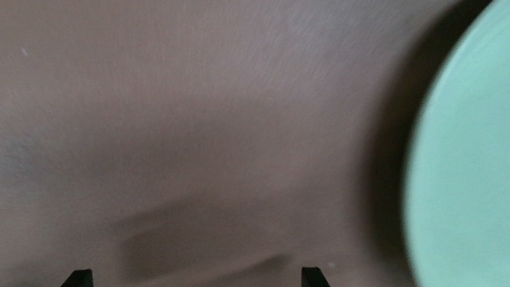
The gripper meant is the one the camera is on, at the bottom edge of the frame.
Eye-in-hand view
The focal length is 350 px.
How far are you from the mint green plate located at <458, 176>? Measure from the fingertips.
That's about 126 millimetres.
